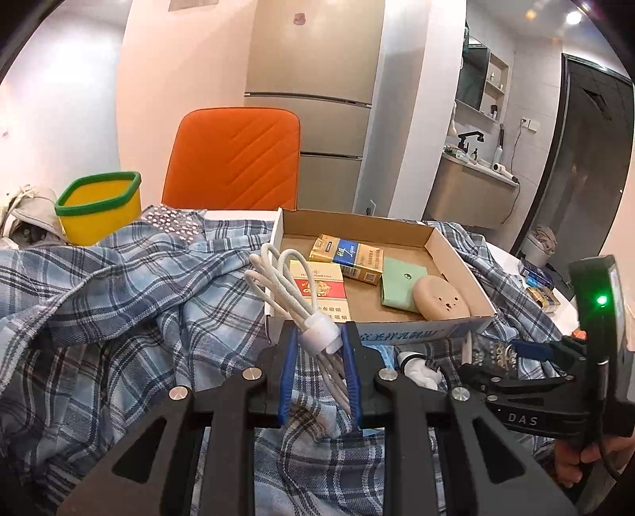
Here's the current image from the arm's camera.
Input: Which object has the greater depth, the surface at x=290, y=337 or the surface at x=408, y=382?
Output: The surface at x=290, y=337.
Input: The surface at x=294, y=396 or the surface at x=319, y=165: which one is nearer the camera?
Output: The surface at x=294, y=396.
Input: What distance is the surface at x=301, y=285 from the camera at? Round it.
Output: About 0.23m.
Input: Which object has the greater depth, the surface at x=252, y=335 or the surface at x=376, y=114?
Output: The surface at x=376, y=114.
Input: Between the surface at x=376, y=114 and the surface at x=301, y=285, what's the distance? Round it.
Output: About 1.48m.
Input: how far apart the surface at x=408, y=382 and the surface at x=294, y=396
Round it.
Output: About 0.10m.
